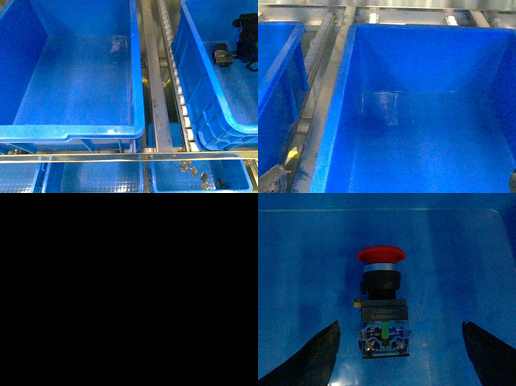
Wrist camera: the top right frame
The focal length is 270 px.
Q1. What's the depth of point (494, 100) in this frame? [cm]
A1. 65.7 centimeters

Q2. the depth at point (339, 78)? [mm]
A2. 463 millimeters

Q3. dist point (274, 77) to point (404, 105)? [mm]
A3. 324 millimeters

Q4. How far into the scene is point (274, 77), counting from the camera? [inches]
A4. 16.9 inches

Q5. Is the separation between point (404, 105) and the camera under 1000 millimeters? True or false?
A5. true

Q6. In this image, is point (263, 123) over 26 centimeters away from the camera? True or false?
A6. true

